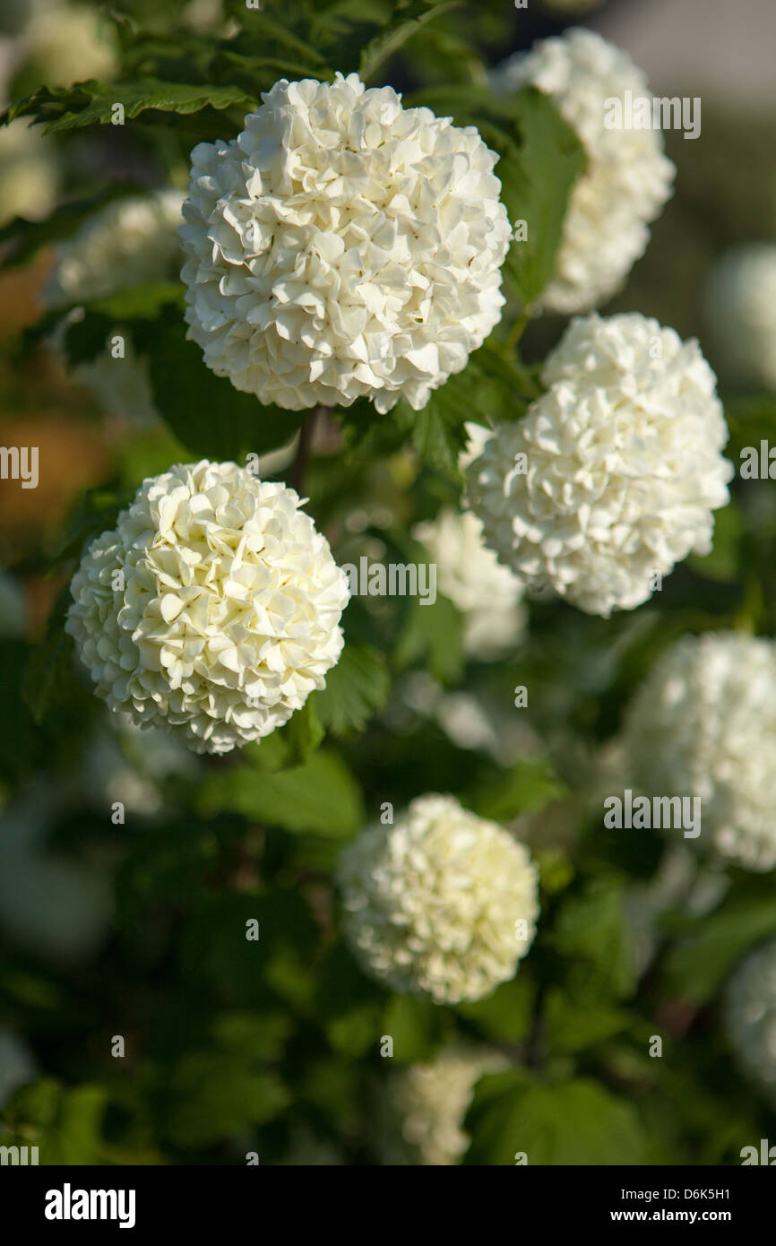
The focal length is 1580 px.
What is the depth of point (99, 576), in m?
0.336
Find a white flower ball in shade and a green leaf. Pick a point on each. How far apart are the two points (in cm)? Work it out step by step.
White flower ball in shade: at (342, 248), depth ≈ 32.0 cm
Green leaf: at (538, 188), depth ≈ 40.3 cm
Offset in the image plane ≈ 5.9 cm
Depth offset = 40.3 - 32.0 = 8.3 cm
Distance = sqrt(offset in the image plane^2 + depth offset^2) = sqrt(5.9^2 + 8.3^2) = 10.2 cm
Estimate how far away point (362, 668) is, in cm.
38.1
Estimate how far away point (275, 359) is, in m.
0.328
